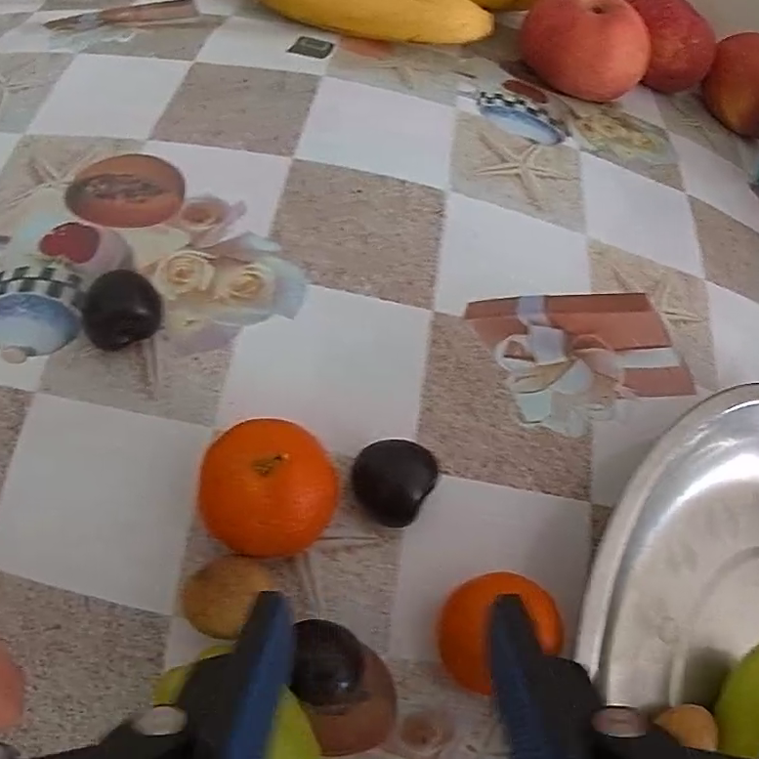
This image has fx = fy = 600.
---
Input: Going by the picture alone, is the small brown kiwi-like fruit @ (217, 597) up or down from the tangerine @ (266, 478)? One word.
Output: down
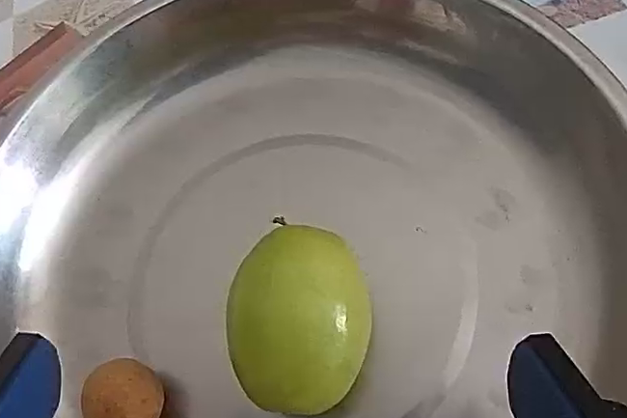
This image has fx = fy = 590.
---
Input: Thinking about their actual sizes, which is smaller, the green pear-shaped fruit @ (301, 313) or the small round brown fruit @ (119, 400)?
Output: small round brown fruit
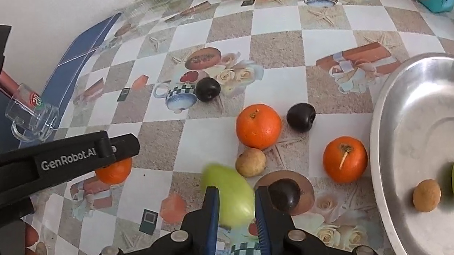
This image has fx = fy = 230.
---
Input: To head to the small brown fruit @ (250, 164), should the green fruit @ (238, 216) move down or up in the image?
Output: up
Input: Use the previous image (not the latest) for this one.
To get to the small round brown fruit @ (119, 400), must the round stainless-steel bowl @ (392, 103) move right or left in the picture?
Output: left
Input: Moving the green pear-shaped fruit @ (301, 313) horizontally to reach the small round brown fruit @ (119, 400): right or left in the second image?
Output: left
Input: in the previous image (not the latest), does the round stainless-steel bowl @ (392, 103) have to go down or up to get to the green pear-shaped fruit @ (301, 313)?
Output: down
